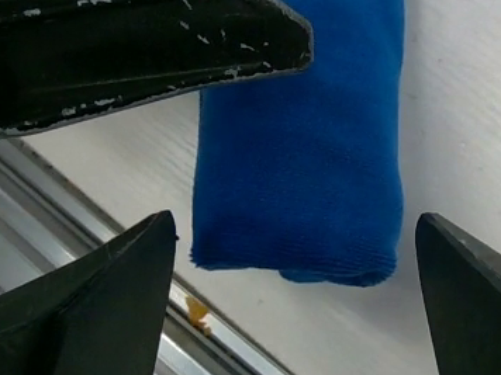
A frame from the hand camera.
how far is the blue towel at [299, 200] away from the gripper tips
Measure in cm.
1.2 cm

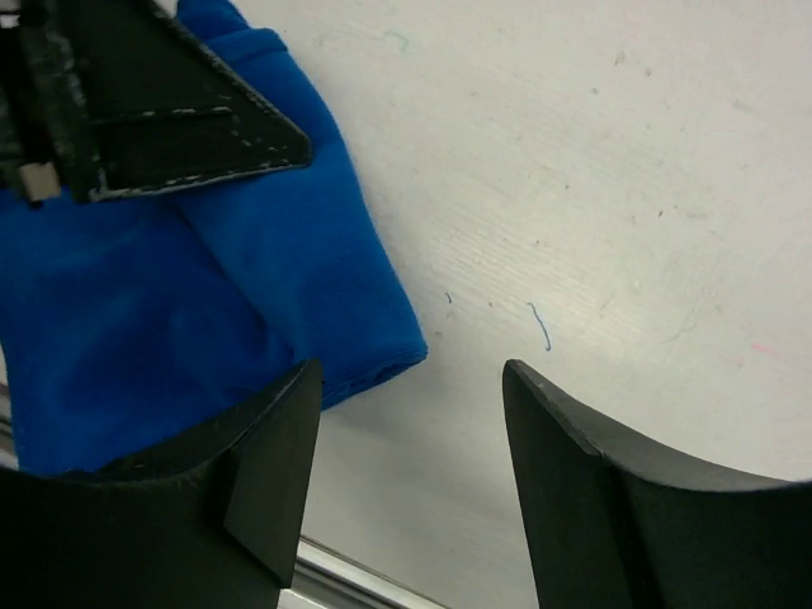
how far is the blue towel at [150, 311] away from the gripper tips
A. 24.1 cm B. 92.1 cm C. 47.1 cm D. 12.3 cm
D.

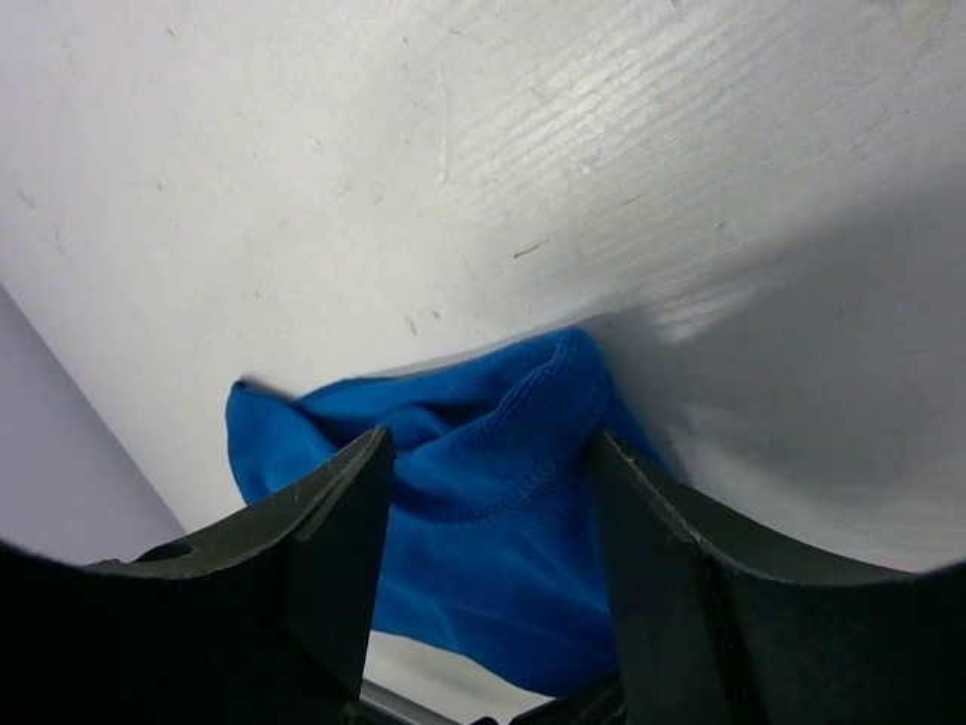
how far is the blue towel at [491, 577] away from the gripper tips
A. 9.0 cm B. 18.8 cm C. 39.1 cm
A.

